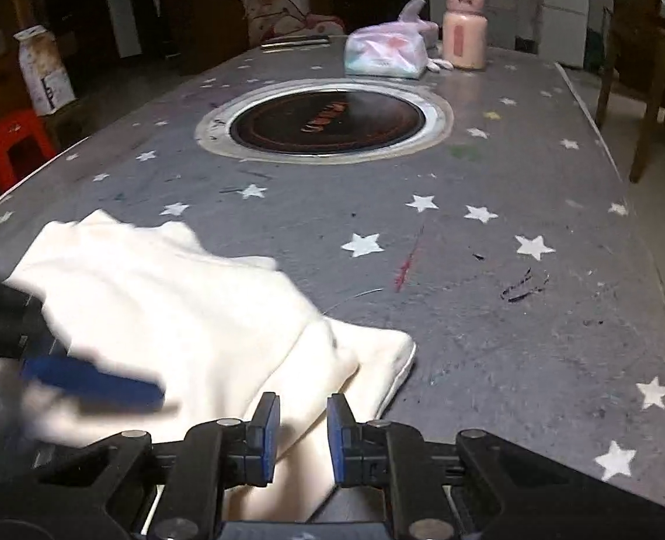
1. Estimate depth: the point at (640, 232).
30.3 cm
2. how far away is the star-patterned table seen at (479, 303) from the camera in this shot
24.8 cm
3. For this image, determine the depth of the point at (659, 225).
146.9 cm
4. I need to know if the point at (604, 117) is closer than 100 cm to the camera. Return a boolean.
false
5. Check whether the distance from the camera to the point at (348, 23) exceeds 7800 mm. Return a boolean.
false
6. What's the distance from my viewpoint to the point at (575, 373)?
20.5 cm
